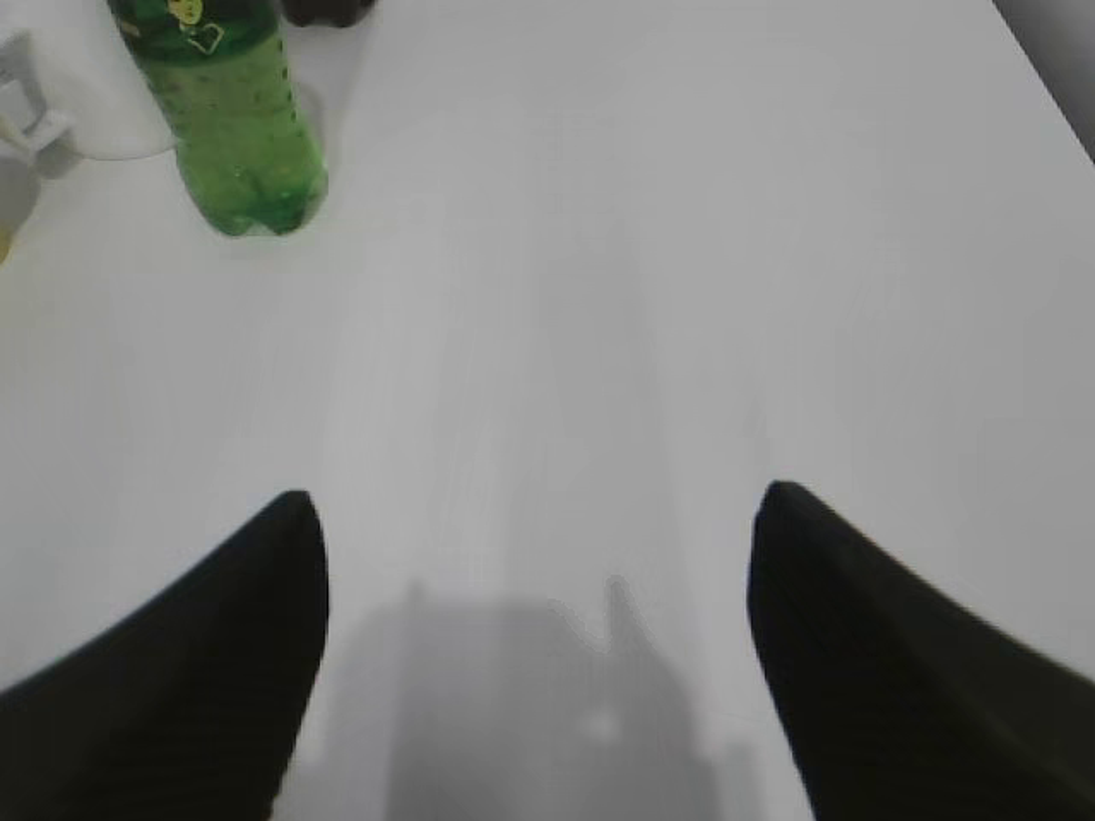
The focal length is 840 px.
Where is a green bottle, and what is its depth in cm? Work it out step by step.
Location: (245, 170)
Endpoints: (172, 127), (289, 78)
Apparent span = sqrt((289 - 172)**2 + (127 - 78)**2) = 127 px
Actual span ~ 4.4 cm
Depth = focal length * actual span / apparent span = 840 * 4.4 / 127 = 29.1 cm
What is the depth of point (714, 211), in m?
0.36
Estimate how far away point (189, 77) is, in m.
0.28
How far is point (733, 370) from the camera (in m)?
0.31
